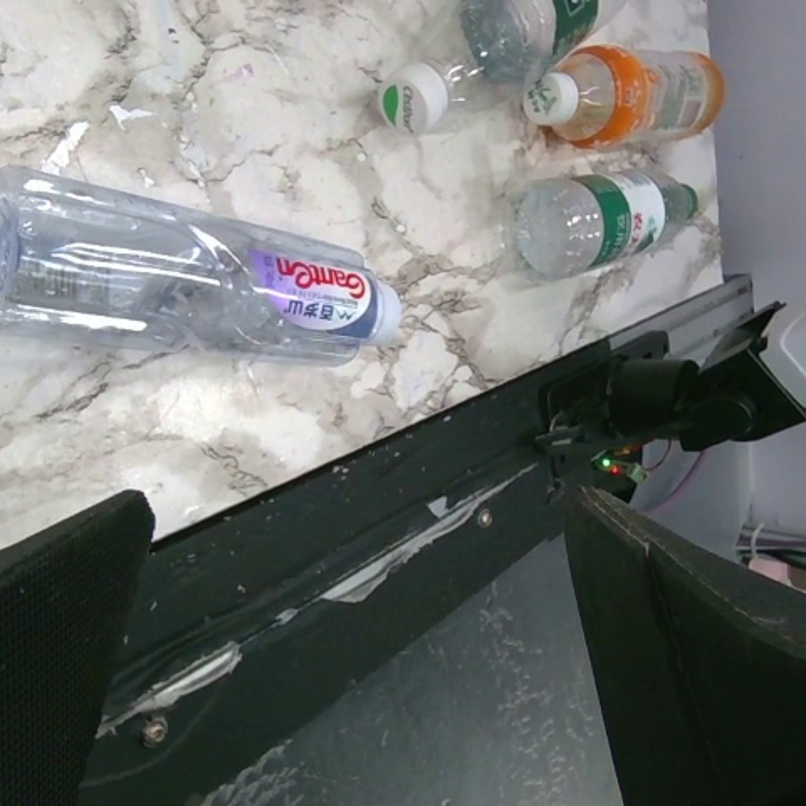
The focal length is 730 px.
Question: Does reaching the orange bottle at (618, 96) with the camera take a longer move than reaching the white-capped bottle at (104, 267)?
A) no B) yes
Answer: B

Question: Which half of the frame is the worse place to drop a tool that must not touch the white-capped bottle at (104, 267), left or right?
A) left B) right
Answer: A

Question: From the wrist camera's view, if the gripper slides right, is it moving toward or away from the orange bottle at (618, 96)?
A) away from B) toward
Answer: B

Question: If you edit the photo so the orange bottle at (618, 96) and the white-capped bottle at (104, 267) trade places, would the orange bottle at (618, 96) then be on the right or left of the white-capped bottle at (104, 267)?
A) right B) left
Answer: B

